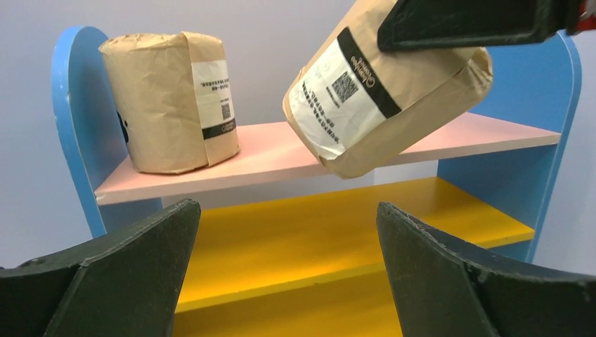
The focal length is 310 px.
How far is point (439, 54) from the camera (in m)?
0.151
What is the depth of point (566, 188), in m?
0.519
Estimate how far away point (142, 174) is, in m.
0.286
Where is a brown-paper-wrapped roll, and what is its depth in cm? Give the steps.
Pixel: (166, 69)
Opposite edges: (158, 34), (186, 171)
Size in pixels = √((186 − 158)² + (171 − 34)²) = 140 px
Real size ≈ 11.7 cm
Distance = focal length × real size / size in pixels = 310 × 11.7 / 140 = 25.9 cm
